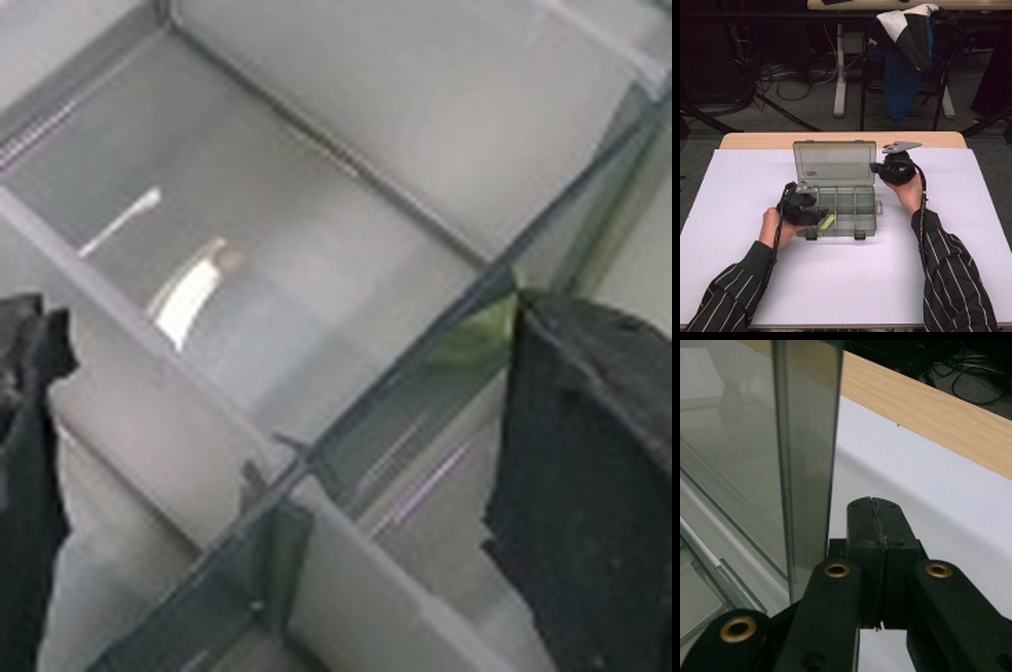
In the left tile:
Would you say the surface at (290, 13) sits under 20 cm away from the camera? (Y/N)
Y.
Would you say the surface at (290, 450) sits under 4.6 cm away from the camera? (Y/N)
N.
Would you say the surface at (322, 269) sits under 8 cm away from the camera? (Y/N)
N.
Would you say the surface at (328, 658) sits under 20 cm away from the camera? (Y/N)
Y.
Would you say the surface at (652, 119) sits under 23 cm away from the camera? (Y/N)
Y.
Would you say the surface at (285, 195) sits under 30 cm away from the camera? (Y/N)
Y.
